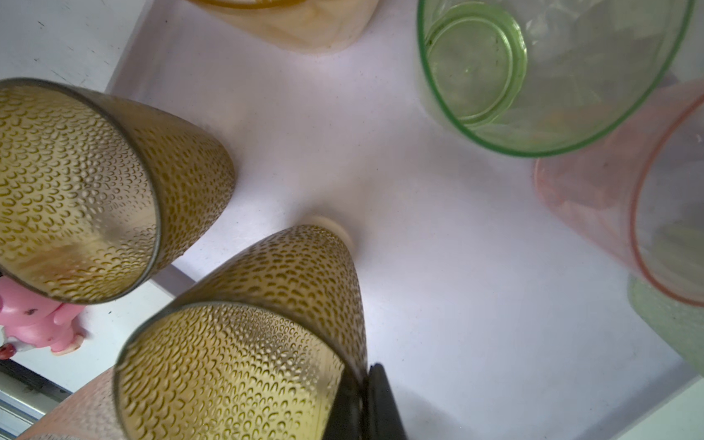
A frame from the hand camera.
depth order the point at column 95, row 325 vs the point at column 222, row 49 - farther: the point at column 95, row 325
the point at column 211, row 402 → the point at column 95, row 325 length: 16.8 centimeters
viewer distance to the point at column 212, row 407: 11.3 centimeters
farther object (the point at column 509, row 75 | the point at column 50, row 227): the point at column 509, row 75
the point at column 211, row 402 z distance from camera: 11.4 centimeters
